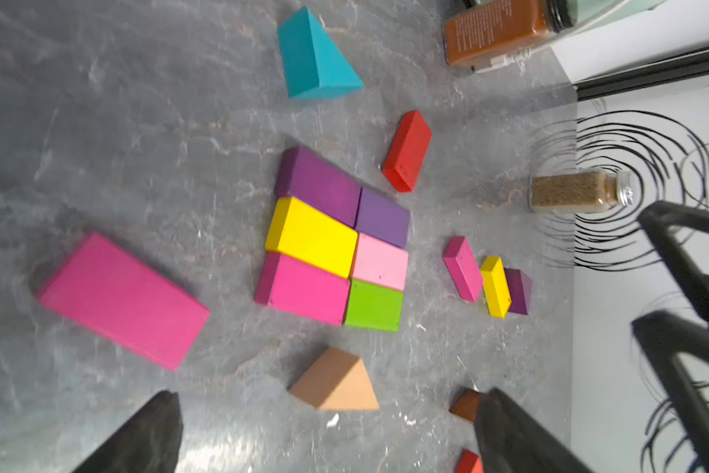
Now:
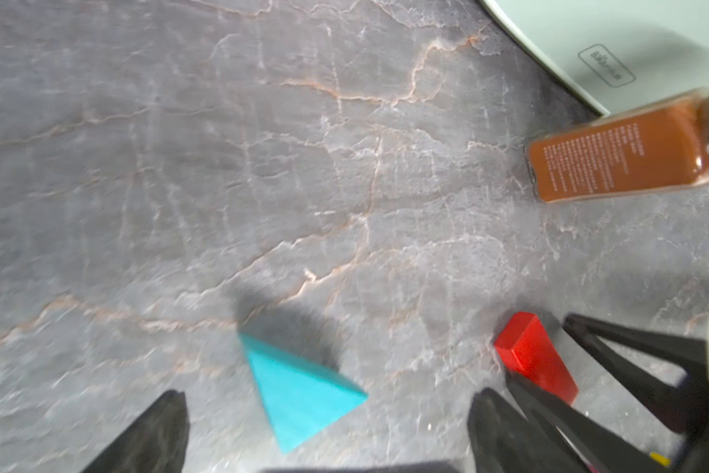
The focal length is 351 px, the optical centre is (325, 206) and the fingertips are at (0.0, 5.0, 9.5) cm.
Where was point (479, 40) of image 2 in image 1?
out of view
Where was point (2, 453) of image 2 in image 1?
[118, 9]
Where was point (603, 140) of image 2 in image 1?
[491, 9]
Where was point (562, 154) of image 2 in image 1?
[466, 23]
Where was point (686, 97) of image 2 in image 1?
out of view
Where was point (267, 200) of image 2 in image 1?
out of view
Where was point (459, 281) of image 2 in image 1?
[402, 84]
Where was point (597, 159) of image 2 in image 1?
[486, 23]
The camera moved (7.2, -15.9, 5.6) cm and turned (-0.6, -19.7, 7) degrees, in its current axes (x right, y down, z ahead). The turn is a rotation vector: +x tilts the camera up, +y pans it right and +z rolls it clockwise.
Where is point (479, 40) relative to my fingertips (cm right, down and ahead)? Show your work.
In image 1: out of view, so can't triangulate
Depth: about 23.4 cm
Right of the camera: about 10.3 cm
Down from the camera: about -10.3 cm
Offset = (right, down, depth) - fingertips = (10.3, -10.3, 23.4) - (0.0, 5.0, 9.5) = (10.3, -15.3, 13.9) cm
Between the fingers? no
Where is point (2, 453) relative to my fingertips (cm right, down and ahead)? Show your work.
In image 1: (118, 9)
Lens distortion: small
Without the rotation = (118, 9) rotated by (0.6, 19.7, -7) degrees = (238, 47)
Parallax in y = 47 - 453 = -406 px
Pixels from centre = 47 - 206 = -159 px
Depth = (focal length * move down - pixels from centre * move ahead) / parallax = (351 * (-15.9) - (-159) * 5.6) / (-406) = (-5580.9 - (-890.4)) / (-406) = -4690.5 / (-406) = 11.6 cm
Right of the camera: about -10.7 cm
Down from the camera: about 7.7 cm
Offset = (right, down, depth) - fingertips = (-10.7, 7.7, 11.6) - (0.0, 5.0, 9.5) = (-10.7, 2.7, 2.1) cm
Between the fingers? no
